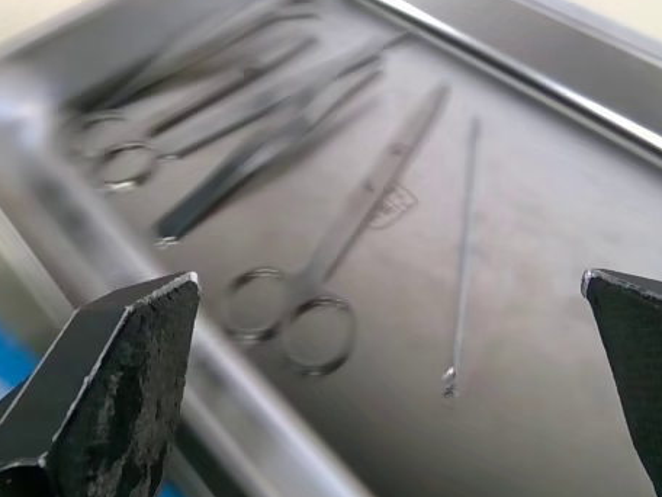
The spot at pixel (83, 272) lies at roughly 7.5 in from the camera.
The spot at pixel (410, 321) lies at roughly 7.1 in from the camera.
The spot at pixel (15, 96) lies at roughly 9.1 in from the camera.
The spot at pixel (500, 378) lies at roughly 6.5 in from the camera.
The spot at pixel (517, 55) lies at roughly 9.5 in from the camera.
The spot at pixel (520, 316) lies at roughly 7.0 in from the camera.
